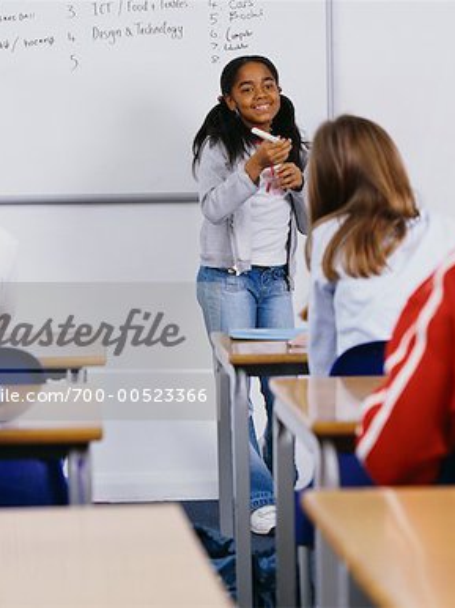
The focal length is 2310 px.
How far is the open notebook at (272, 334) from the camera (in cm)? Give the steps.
Endpoints: (229, 334), (306, 333)
Physical size ≈ 17.0 cm
Apparent size = √((306 - 229)² + (334 - 333)²) = 77 px
Distance = focal length × physical size / apparent size = 2310 × 17.0 / 77 = 510.0 cm
